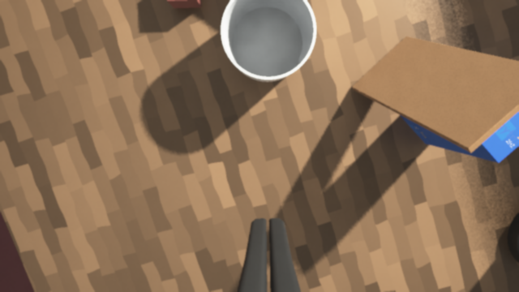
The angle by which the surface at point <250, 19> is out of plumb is 90°.
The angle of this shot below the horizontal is 83°.
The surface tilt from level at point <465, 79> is 66°.
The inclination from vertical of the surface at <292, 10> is 3°.
